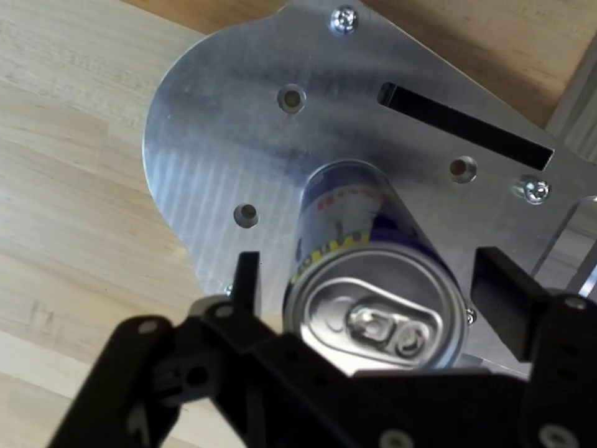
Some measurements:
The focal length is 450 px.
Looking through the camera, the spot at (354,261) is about 13.3 cm away.
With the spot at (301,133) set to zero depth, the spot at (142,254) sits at 4.6 cm.
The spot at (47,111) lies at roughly 26.9 cm from the camera.
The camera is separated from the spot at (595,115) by 95.7 cm.
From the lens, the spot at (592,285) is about 26.7 cm away.
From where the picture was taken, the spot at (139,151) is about 27.4 cm away.
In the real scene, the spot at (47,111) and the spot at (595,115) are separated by 104.0 cm, point to point.
